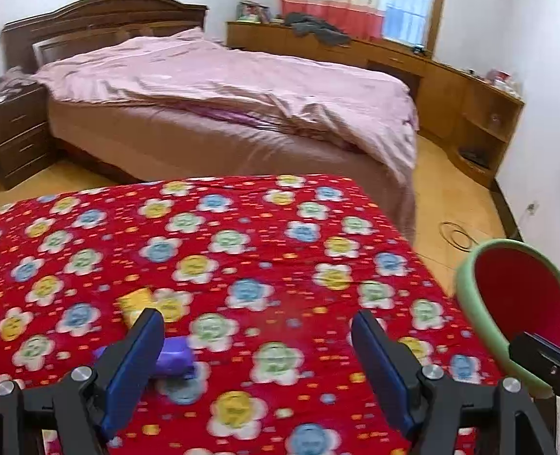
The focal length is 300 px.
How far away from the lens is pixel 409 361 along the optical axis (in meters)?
0.079

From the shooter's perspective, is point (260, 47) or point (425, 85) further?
point (260, 47)

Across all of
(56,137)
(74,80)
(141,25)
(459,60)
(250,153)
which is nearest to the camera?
(250,153)

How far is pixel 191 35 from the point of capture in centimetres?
223.6

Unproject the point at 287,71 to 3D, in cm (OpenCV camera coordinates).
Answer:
(5.6, -88.0, 152.5)

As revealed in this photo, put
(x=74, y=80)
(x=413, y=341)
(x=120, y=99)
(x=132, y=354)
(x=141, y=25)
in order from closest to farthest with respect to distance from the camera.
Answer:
(x=132, y=354)
(x=413, y=341)
(x=120, y=99)
(x=74, y=80)
(x=141, y=25)

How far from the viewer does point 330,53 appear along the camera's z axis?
8.861 feet

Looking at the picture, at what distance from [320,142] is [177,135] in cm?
49.6

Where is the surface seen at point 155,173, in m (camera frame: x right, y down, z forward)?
(-0.495, -0.219, 1.105)

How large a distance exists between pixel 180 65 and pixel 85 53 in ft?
2.488

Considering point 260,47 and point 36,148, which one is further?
point 260,47

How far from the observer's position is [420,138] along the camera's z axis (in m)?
2.632

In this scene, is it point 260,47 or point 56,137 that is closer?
point 56,137

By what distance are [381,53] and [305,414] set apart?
124.65 inches

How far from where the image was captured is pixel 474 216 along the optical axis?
1.635 meters

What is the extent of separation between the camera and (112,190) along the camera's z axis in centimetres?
35.8

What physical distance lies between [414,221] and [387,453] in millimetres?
780

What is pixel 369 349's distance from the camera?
92 mm

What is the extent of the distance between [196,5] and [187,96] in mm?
2266

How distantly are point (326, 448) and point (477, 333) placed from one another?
20.0 centimetres

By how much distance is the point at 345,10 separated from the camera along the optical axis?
2.604 meters

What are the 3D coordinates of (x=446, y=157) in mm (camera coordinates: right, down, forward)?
(1533, -641, 2372)

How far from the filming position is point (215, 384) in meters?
0.191
